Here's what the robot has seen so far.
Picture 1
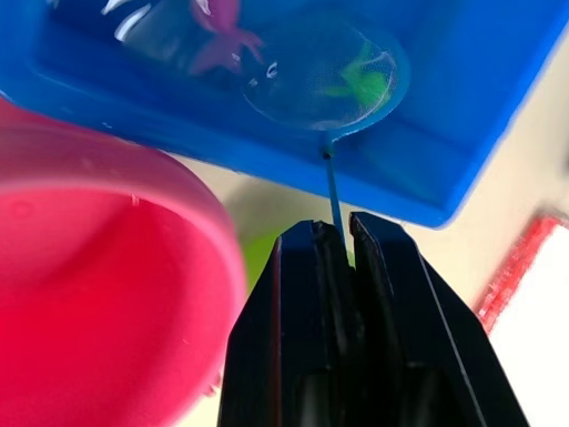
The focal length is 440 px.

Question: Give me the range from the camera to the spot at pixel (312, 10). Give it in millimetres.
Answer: 180 millimeters

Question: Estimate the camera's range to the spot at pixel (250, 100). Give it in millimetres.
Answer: 173 millimeters

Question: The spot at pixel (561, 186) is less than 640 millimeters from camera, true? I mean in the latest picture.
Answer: Yes

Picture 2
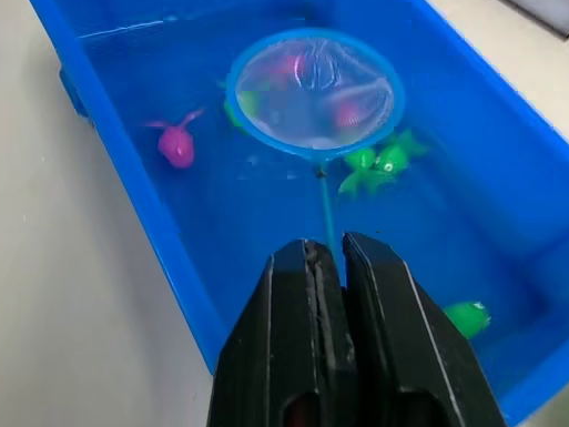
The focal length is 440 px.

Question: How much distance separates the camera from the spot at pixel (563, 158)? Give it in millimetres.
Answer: 187 millimeters

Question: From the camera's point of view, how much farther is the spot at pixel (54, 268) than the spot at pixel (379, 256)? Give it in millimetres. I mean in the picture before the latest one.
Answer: 111 millimeters

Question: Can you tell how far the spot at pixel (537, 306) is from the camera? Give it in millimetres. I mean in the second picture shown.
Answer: 208 millimeters

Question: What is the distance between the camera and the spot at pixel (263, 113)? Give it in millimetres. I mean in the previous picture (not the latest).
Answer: 170 millimeters

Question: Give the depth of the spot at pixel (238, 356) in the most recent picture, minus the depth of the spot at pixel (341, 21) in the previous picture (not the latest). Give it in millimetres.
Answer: -119 millimeters

